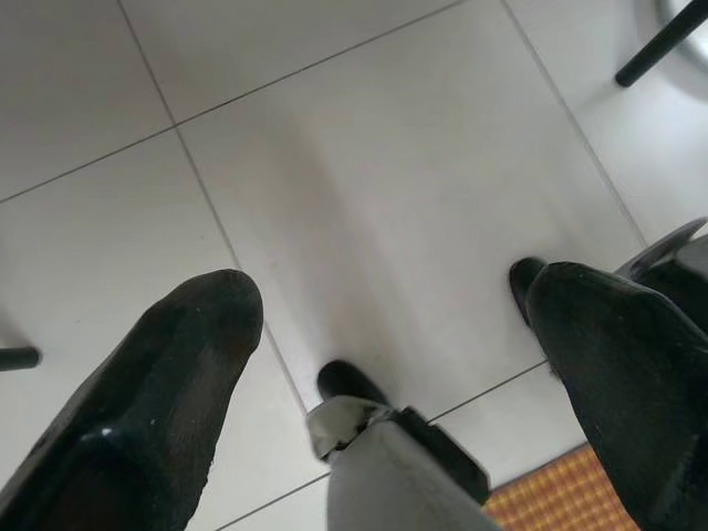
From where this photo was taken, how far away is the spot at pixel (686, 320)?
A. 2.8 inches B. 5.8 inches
A

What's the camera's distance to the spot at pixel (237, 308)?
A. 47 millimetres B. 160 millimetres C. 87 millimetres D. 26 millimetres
C

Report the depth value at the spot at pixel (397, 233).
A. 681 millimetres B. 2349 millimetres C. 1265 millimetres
A

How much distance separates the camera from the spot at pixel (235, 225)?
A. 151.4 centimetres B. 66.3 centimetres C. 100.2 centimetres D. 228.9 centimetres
B

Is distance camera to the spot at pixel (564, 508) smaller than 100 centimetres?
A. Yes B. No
A

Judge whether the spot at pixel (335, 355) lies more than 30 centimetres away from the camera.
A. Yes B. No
A

